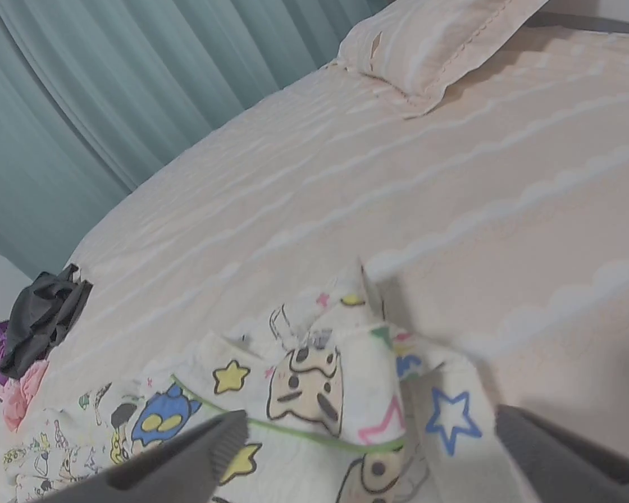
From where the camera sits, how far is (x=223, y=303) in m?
0.250

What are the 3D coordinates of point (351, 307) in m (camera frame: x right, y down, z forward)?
(0.016, 0.025, 0.127)

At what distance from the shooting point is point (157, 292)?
34.5cm

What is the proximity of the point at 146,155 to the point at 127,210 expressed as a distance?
0.673m

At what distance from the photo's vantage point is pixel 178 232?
0.452 metres

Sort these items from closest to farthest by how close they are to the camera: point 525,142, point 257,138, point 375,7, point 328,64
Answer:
point 525,142
point 257,138
point 328,64
point 375,7

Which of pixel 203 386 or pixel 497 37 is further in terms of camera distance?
pixel 497 37

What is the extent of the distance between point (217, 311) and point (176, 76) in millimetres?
1499

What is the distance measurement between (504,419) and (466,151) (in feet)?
0.721

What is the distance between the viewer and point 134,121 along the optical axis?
138.4 cm

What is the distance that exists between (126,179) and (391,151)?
1.794m

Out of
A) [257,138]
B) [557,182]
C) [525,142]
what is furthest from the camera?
[257,138]

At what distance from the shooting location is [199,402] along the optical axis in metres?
0.150

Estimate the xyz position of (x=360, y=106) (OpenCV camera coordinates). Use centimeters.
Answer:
(6.5, -22.4, 41.9)

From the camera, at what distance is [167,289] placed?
1.095 feet

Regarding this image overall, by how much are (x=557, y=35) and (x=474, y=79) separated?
0.661 ft

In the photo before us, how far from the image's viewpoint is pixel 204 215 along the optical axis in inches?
17.14

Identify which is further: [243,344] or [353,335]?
[243,344]

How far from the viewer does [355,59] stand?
1.932ft

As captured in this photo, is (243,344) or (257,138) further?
(257,138)

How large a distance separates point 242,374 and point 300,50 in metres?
1.499

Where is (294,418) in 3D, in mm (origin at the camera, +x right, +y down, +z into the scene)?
(-11, 72, 116)

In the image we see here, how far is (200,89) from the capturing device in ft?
4.340
